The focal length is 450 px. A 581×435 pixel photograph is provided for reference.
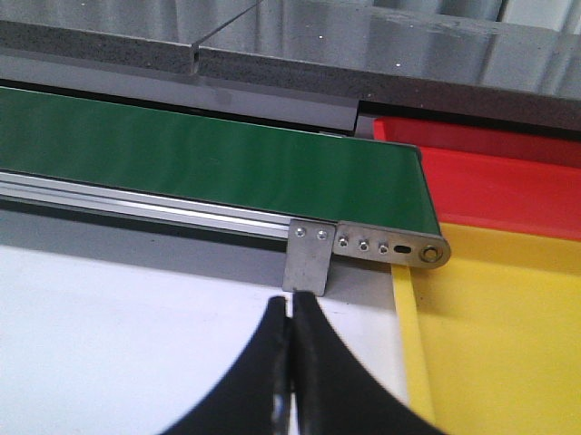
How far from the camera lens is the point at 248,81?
59.5cm

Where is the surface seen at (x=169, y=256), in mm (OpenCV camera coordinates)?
(-99, 42, 374)

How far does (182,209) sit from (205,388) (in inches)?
4.83

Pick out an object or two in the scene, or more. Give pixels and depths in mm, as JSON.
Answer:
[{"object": "red tray", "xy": [507, 180], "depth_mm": 549}, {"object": "yellow tray", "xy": [507, 334], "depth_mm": 331}]

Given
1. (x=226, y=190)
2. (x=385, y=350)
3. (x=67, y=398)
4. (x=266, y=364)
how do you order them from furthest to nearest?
1. (x=226, y=190)
2. (x=385, y=350)
3. (x=67, y=398)
4. (x=266, y=364)

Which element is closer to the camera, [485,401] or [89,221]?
[485,401]

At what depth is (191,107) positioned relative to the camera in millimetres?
643

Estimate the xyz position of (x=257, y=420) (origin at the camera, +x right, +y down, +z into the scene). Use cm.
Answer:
(-0.4, 3.0, 6.3)

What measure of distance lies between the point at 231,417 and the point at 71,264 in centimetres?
33.4

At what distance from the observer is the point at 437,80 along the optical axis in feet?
1.83

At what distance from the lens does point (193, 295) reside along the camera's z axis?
339mm

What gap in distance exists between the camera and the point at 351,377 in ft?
0.25

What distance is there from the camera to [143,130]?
1.350 feet

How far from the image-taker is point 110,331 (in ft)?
1.00

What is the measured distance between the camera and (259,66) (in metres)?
0.58

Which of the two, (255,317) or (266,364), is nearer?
(266,364)

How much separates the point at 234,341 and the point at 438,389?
0.445ft

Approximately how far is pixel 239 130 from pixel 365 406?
0.38 meters
